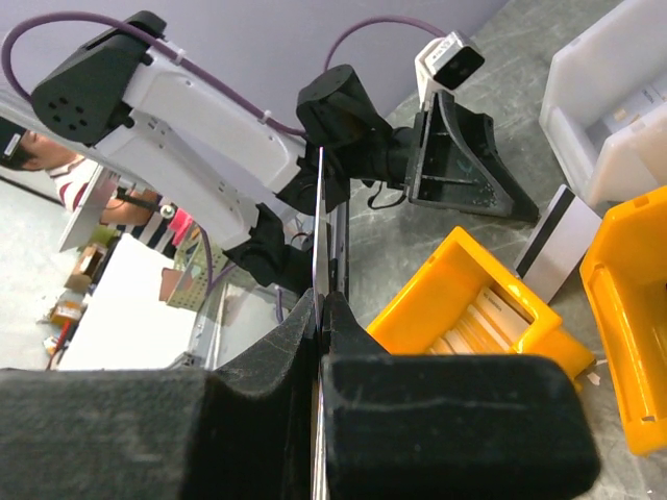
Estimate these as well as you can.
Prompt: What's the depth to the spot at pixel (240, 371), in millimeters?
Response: 77 millimeters

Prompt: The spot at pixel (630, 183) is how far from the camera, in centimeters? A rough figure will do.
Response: 27 centimeters

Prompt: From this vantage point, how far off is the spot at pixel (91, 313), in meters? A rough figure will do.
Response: 2.61 meters

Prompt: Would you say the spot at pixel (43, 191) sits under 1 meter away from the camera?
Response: no

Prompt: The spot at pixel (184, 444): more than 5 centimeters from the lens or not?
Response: no

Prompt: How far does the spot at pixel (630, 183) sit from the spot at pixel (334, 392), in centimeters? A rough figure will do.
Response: 31 centimeters

